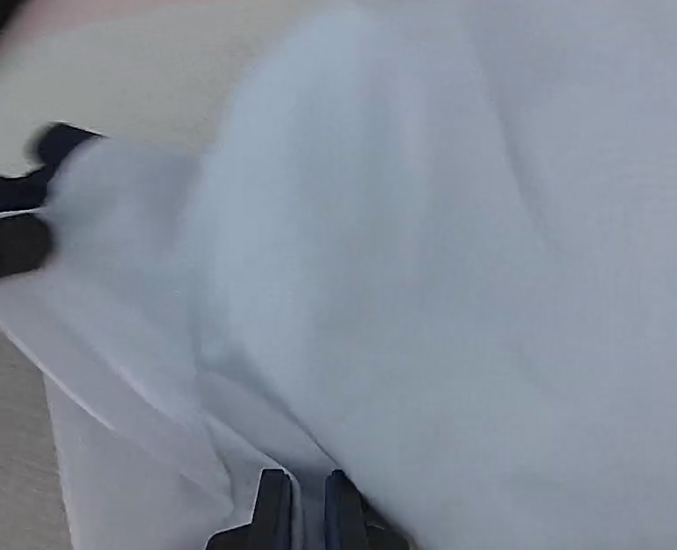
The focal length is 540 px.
distance from camera to the spot at pixel 592,171? Measure in inches. No need to be exact. Just the number.
=> 5
camera to the spot at pixel 97,56 distance pls
Measure in inches. No need to be exact. Just the number.
=> 9
Is the separation between the spot at pixel 67,508 and the camera under 10 in? Answer yes or no.
=> yes
what depth is the spot at pixel 207,390 at
Measure in inches. No need to be exact. Just the number.
=> 5
From this vantage point, how far off is the spot at pixel 136,395? Measure in inches. No need to be exact. Just the number.
=> 5
How much distance separates the camera from the spot at pixel 47,444? Measure in inches. No need to be exact. Just the number.
=> 5
Depth estimate for the spot at pixel 578,298, please. Measure in inches. No need to be exact. Just the number.
=> 5
